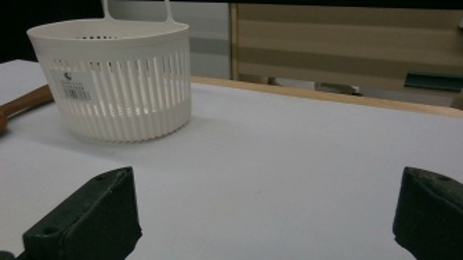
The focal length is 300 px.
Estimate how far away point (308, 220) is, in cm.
20.8
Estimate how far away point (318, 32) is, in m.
1.295
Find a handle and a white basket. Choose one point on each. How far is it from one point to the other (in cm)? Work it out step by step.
Handle: at (38, 97), depth ≈ 38.4 cm
White basket: at (115, 61), depth ≈ 25.5 cm
Offset in the image plane ≈ 15.3 cm
Depth offset = 38.4 − 25.5 = 12.9 cm
Straight-line distance = √(offset in the image plane² + depth offset²) = √(15.3² + 12.9²) = 20.0 cm
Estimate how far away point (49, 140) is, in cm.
31.0
